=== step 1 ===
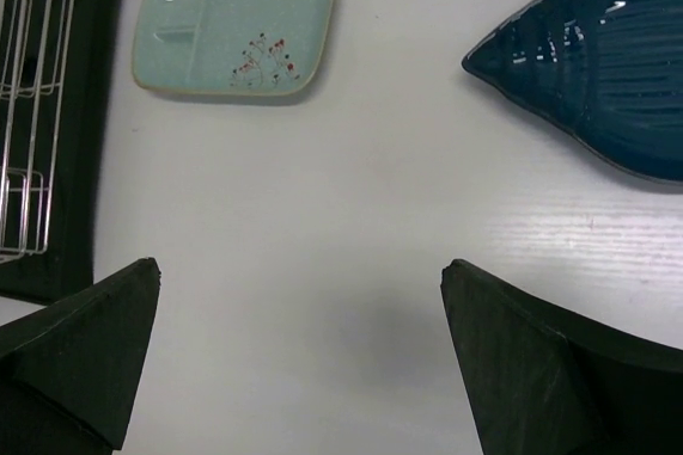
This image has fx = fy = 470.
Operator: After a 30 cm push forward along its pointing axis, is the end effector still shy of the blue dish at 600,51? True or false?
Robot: false
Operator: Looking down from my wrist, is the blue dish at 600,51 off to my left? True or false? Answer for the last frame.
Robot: false
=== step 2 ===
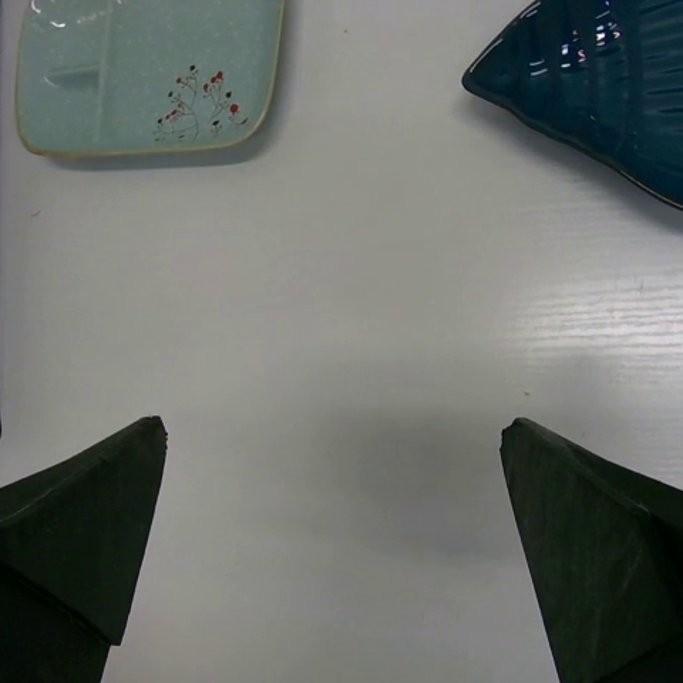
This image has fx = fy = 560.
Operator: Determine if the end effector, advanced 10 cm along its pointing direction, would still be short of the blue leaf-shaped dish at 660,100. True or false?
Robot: true
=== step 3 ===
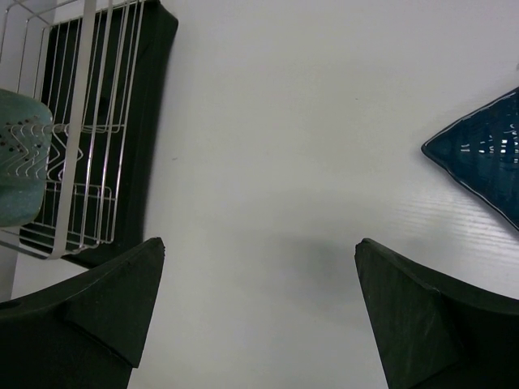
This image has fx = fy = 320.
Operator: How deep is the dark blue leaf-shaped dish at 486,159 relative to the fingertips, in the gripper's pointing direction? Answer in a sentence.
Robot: The dark blue leaf-shaped dish at 486,159 lies ahead of the gripper tips, along the gripper axis, by 12.1 cm.
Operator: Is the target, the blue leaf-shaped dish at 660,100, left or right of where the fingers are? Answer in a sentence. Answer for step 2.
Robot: For alignment with the blue leaf-shaped dish at 660,100, the direction of travel is right.
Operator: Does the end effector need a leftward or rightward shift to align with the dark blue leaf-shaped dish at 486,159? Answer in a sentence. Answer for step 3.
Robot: The side of the gripper that the dark blue leaf-shaped dish at 486,159 is on is the right.
